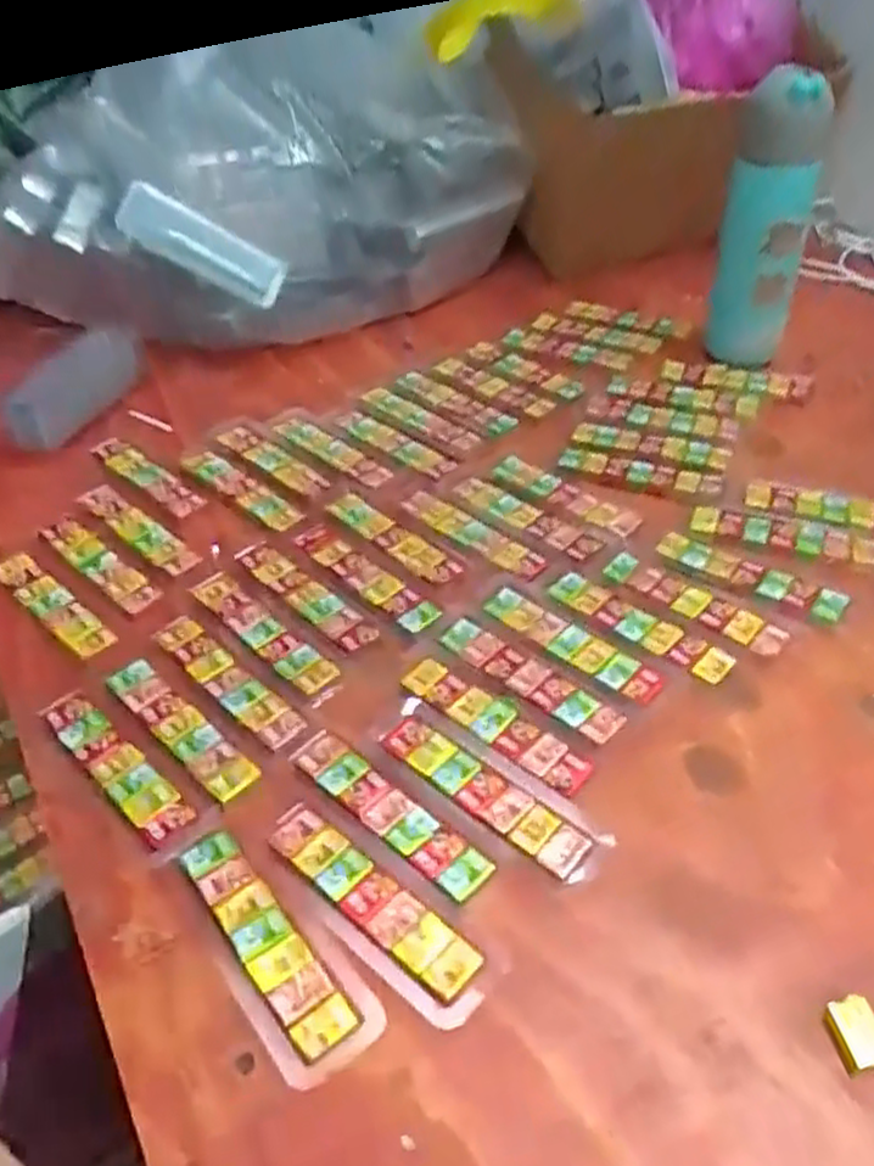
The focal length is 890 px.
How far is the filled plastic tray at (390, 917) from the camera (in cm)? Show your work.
Edge pixels: (276, 822), (476, 1008)
Real span: about 12.6 cm
Span in the image = sqrt((476 - 276)^2 + (1008 - 822)^2) = 273 px
Distance = focal length * real span / span in the image = 890 * 12.6 / 273 = 41.1 cm
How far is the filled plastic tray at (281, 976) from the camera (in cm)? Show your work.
Edge pixels: (190, 843), (350, 1062)
Real span: about 12.1 cm
Span in the image = sqrt((350 - 190)^2 + (1062 - 843)^2) = 271 px
Distance = focal length * real span / span in the image = 890 * 12.1 / 271 = 39.7 cm
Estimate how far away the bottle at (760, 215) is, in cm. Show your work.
Edge pixels: (799, 66), (735, 365)
Real span: about 23.7 cm
Span in the image = sqrt((799 - 735)^2 + (365 - 66)^2) = 306 px
Distance = focal length * real span / span in the image = 890 * 23.7 / 306 = 68.9 cm
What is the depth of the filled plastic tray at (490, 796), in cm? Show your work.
Edge pixels: (393, 725), (590, 867)
Real span: about 12.3 cm
Span in the image = sqrt((590 - 393)^2 + (867 - 725)^2) = 243 px
Distance = focal length * real span / span in the image = 890 * 12.3 / 243 = 45.0 cm
